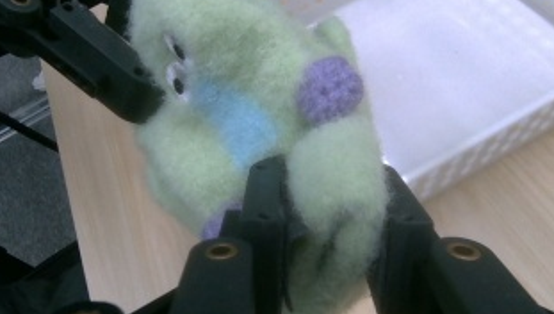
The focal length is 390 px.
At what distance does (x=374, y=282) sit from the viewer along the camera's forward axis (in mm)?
79

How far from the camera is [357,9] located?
35.4cm

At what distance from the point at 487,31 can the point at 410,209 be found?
0.299m

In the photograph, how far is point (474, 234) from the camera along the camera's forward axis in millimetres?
243

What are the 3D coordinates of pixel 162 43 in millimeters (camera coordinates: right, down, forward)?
(-32, -32, 111)

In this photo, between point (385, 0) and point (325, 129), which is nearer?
point (325, 129)

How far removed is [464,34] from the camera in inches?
12.44

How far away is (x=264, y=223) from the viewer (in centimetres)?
7.0

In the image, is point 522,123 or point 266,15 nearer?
point 266,15

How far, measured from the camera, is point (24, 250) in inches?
41.36

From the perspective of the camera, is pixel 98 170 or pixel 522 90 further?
pixel 98 170

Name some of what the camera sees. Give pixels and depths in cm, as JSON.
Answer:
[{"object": "toy", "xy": [262, 138], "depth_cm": 9.1}]

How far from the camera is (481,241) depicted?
0.241 m

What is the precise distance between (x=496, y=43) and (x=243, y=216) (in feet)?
1.023

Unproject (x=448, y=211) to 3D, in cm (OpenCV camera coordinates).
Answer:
(11.3, 3.6, 25.3)

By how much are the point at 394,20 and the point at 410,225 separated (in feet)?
1.008

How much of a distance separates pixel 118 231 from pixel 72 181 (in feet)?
0.234

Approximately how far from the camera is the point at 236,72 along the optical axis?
89mm
